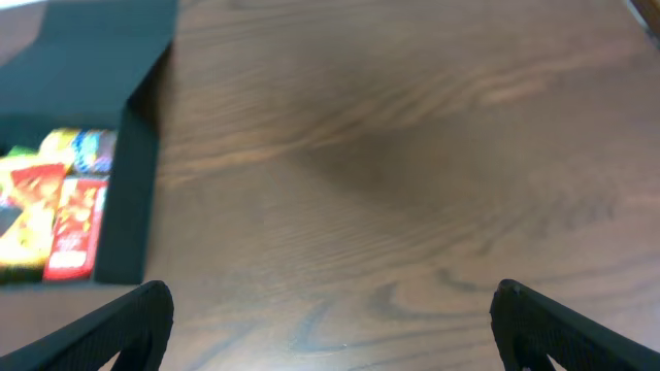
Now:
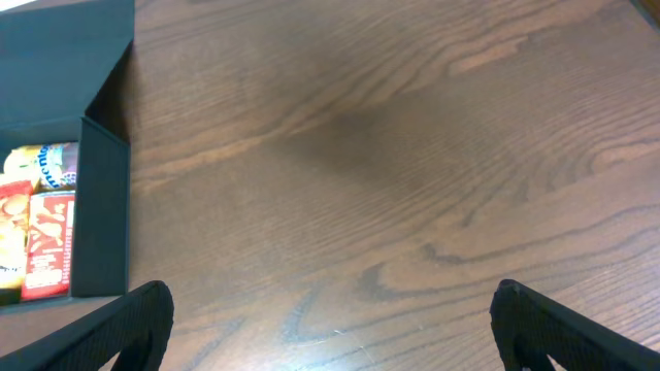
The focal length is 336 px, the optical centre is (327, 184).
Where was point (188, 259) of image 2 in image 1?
[204, 257]
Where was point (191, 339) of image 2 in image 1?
[200, 338]
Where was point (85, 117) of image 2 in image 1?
[124, 107]
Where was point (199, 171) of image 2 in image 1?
[224, 172]
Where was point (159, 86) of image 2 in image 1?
[194, 85]
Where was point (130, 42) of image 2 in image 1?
[170, 41]
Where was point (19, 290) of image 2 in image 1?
[41, 270]
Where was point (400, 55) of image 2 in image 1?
[431, 80]
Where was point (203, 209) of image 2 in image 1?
[225, 210]
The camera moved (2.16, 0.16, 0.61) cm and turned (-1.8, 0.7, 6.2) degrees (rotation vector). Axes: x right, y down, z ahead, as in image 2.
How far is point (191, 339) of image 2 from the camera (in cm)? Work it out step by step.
In image 1: (200, 338)
Lens distortion: small
With the camera's turn undone = (200, 338) rotated by (1.8, -0.7, -6.2) degrees = (214, 339)
Shift in x = 214 - 191 = 23 px
Pixels from centre = 214 - 327 = -113 px
Depth = (focal length * move right - pixels from centre * move ahead) / shift = (336 * 2.16 - (-113) * 0.61) / 23 = (725.76 - (-68.93)) / 23 = 794.69 / 23 = 34.6 cm
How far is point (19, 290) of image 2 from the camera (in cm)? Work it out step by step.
In image 1: (41, 270)
Lens distortion: small
With the camera's turn undone = (41, 270) rotated by (1.8, -0.7, -6.2) degrees = (47, 290)
Shift in x = 47 - 19 = 28 px
Pixels from centre = 47 - 327 = -280 px
Depth = (focal length * move right - pixels from centre * move ahead) / shift = (336 * 2.16 - (-280) * 0.61) / 28 = (725.76 - (-170.8)) / 28 = 896.56 / 28 = 32.0 cm
